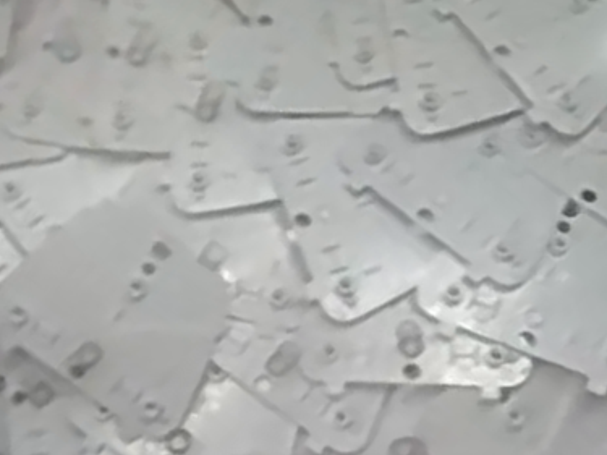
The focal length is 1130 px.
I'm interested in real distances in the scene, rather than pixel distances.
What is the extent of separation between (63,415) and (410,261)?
0.145 meters

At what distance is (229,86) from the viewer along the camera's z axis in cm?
45.3

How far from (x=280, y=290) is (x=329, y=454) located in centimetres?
6.3

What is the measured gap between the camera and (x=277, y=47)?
460mm

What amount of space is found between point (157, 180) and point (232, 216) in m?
0.032

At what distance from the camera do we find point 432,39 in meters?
0.454

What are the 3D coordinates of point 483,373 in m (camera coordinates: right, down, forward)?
(0.065, 0.053, 0.429)

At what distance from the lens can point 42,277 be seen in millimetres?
413

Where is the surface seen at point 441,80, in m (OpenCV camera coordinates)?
(0.053, -0.058, 0.451)

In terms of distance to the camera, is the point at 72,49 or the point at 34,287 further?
the point at 72,49

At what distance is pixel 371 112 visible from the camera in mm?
451

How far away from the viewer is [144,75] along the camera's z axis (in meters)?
0.450

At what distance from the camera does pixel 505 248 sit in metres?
0.436

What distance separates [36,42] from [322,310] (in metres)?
0.160

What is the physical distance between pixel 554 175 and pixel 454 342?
0.076 metres

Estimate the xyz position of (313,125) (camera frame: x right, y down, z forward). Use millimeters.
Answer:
(4, -40, 451)

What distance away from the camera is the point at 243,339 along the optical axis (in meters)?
0.432

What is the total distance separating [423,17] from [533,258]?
0.341 feet

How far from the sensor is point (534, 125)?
447 millimetres
